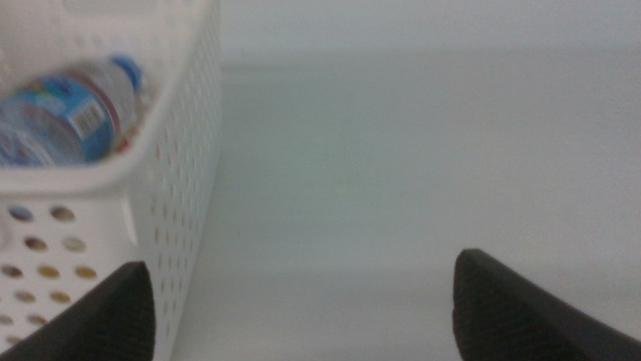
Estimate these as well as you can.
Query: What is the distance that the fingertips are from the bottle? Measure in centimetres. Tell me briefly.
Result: The bottle is located 25.0 centimetres from the end effector's fingertips.
